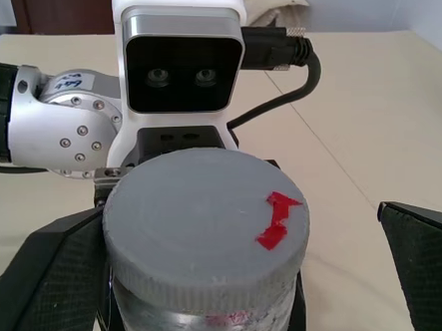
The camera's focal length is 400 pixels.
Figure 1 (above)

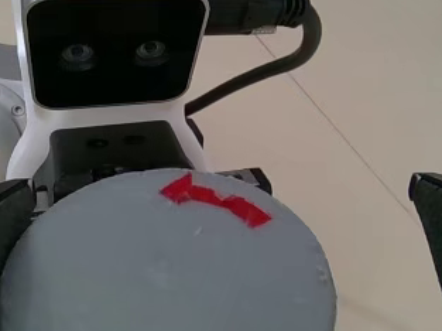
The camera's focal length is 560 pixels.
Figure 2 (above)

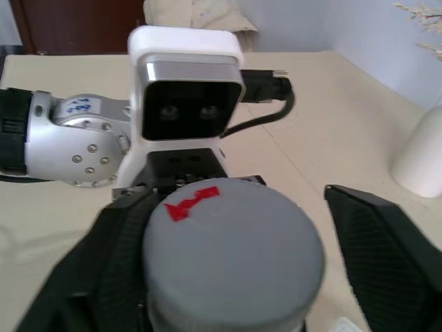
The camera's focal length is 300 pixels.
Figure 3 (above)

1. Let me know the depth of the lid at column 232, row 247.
Approx. 0.074 m
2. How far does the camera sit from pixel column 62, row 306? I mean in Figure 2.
Approx. 0.075 m
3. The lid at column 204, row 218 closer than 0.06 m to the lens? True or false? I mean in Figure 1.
False
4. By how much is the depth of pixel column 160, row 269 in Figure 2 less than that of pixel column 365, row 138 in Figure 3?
0.440 m
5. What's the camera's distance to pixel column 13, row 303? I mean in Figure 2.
Approx. 0.075 m
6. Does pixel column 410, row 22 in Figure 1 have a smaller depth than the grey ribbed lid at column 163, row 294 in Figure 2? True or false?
False
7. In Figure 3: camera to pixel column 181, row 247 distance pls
Approx. 0.074 m
